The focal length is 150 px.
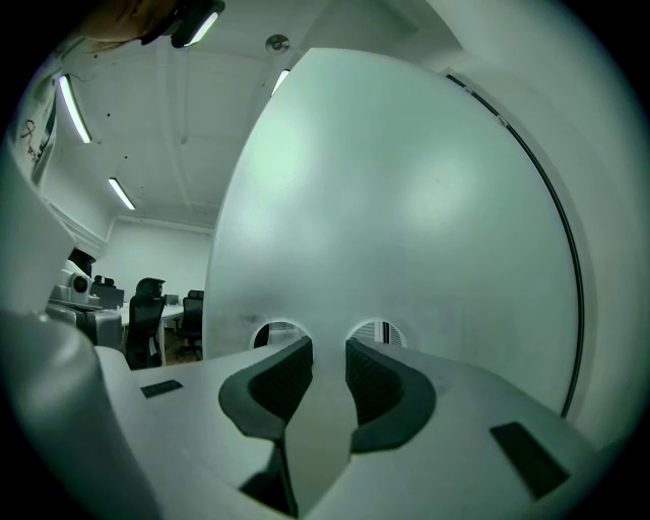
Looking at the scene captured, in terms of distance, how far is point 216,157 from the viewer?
7.432 ft

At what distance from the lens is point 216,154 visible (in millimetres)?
2205
